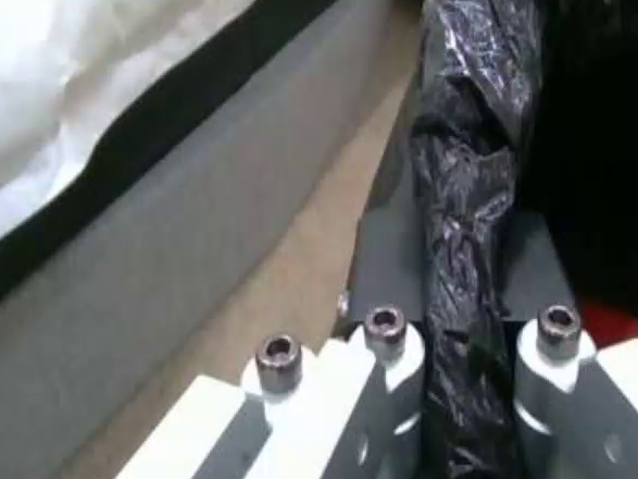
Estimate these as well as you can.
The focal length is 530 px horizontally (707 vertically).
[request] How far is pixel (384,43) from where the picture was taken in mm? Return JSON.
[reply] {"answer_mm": 1226}
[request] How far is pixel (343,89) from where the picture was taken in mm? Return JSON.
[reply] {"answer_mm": 940}
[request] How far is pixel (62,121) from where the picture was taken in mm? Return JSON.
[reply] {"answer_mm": 379}
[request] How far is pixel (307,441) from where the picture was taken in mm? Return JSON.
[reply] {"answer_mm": 75}
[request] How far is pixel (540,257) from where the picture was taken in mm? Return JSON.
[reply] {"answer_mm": 105}
